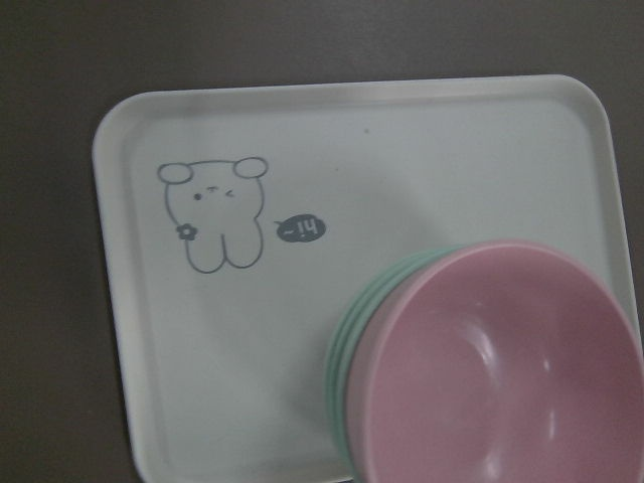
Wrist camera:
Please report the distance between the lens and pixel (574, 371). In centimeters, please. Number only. 24.4
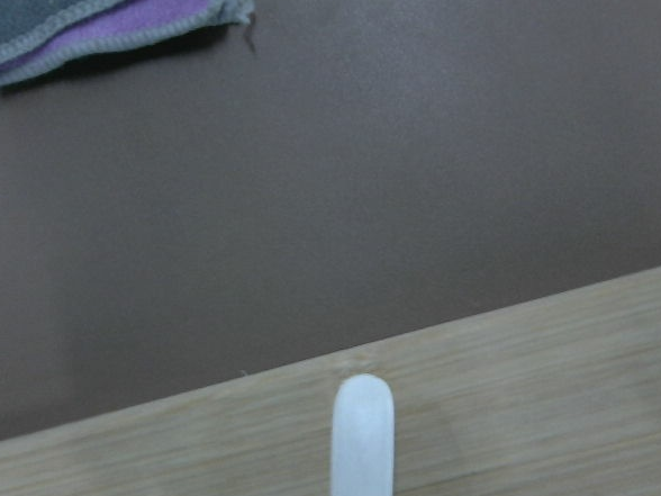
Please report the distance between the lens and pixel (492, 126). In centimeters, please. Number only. 17.0
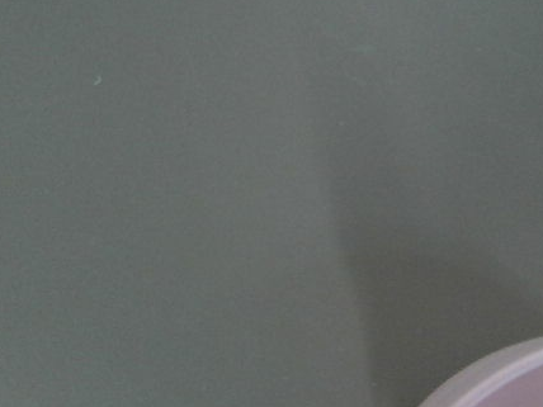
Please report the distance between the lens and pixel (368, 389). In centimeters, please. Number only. 18.3
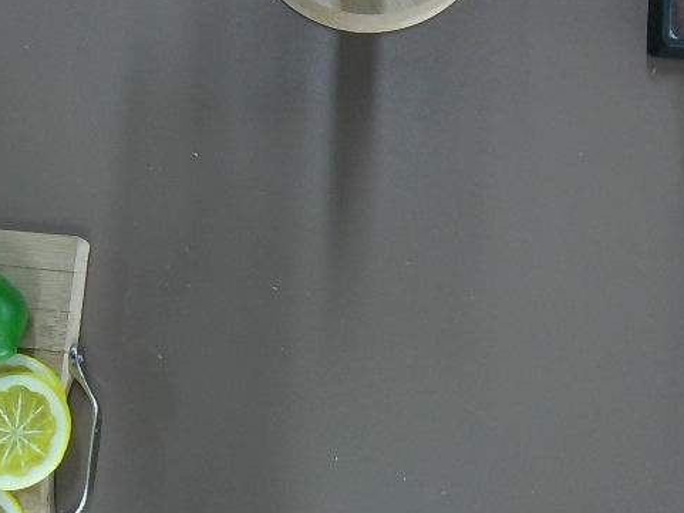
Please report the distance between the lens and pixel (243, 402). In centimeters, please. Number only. 36.5
